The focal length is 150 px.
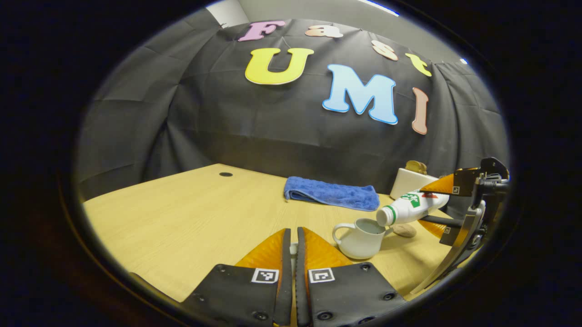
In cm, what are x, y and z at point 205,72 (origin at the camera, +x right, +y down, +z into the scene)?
(-50.2, -62.2, 56.0)

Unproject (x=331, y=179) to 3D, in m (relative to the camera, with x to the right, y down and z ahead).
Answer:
(0.193, 0.075, 0.670)

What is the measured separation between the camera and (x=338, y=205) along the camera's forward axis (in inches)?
17.82

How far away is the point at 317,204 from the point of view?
44.6 cm

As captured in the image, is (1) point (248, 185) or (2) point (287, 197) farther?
(1) point (248, 185)

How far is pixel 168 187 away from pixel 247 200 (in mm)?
262

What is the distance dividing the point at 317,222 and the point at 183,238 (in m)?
0.295

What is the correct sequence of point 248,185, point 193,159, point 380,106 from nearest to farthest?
point 248,185 → point 380,106 → point 193,159

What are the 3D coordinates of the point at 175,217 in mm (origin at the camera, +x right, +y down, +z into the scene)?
(-237, 122, 206)

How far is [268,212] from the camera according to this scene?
33.8 cm

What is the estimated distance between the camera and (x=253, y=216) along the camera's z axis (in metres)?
0.303

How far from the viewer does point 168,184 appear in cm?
33.7

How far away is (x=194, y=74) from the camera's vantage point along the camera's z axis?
0.553 metres

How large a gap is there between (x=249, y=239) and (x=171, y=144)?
796mm

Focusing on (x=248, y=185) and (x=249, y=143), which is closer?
(x=248, y=185)

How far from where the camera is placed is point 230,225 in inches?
9.79

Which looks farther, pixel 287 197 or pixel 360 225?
pixel 287 197

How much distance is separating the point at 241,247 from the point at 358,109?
73.8 cm

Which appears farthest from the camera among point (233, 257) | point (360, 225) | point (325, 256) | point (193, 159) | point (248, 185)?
point (193, 159)

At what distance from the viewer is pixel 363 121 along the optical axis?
604 millimetres

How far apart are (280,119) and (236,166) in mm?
364

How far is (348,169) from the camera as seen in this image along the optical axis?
2.132 feet

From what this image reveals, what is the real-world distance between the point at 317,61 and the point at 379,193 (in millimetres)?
887
